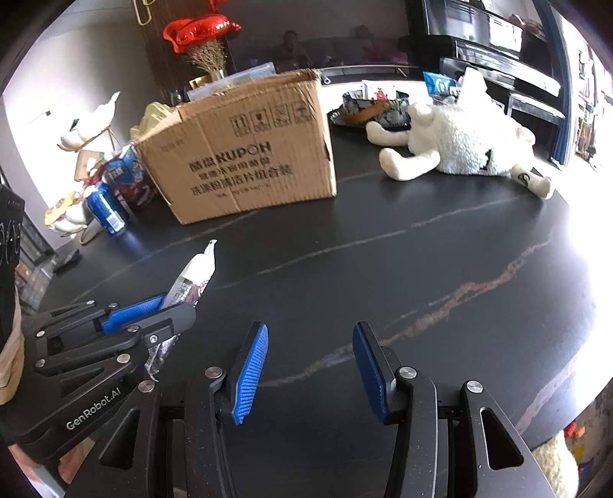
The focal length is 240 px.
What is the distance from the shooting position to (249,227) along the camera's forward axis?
0.938 ft

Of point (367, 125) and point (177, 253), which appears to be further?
point (367, 125)

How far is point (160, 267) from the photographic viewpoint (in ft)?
0.90

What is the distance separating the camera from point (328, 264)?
0.23m

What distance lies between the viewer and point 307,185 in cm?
27.6

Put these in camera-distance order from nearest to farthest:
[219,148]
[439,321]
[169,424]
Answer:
[169,424] → [439,321] → [219,148]

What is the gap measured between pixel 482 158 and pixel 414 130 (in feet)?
0.38

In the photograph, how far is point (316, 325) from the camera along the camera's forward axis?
192 mm

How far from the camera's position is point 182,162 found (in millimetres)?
235

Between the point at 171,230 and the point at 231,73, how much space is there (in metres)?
1.48

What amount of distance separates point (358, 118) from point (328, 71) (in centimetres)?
128.1

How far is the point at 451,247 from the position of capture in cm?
21.5

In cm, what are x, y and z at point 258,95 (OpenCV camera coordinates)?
(-5.0, -16.3, 18.2)

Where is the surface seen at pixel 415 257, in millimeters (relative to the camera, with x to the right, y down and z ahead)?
(103, -7, 216)

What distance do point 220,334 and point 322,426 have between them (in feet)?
0.40

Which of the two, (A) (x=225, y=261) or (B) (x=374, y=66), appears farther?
(B) (x=374, y=66)

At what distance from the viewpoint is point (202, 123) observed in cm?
19.9

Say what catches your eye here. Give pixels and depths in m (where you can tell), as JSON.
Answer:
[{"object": "table", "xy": [421, 268], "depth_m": 0.206}, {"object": "red foil ornament", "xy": [199, 30]}, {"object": "cardboard box", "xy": [246, 153], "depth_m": 0.235}, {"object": "snack bar", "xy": [192, 273], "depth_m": 0.145}, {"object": "white plush lamb", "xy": [467, 146], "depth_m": 0.245}]
